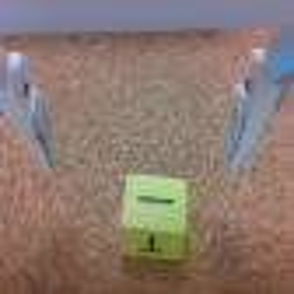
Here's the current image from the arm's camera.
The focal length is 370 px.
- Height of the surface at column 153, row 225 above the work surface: 35 mm
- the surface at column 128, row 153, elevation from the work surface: 0 mm
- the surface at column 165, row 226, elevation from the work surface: 35 mm
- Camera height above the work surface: 208 mm
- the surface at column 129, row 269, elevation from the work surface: 0 mm
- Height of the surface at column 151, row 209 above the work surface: 35 mm
